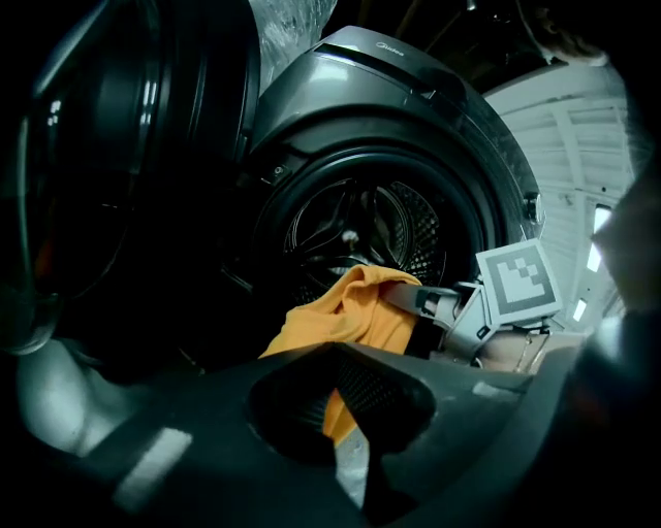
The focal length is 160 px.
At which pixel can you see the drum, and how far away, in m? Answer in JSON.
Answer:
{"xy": [363, 222], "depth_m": 0.623}

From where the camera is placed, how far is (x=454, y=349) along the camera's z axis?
0.342 feet

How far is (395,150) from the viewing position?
15.7 cm

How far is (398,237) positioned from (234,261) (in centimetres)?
60.1

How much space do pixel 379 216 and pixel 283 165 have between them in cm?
50.1

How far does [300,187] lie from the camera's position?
0.18m

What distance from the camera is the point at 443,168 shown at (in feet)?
0.53

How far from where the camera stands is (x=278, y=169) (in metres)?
0.17

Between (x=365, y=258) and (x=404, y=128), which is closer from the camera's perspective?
(x=404, y=128)

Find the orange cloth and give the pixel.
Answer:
(351,315)

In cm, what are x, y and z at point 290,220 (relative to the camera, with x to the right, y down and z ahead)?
(-5.3, -6.3, 19.9)

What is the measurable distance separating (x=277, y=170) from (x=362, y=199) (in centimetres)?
48.7

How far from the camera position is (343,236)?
0.65 metres

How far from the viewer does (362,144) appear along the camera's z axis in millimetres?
157

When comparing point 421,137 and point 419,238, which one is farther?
point 419,238

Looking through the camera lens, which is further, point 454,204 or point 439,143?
point 454,204

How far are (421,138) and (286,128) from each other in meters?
0.17

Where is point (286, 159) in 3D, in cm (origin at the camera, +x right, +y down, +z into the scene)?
(-5.4, -13.2, 16.5)

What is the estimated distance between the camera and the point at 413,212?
53.7cm
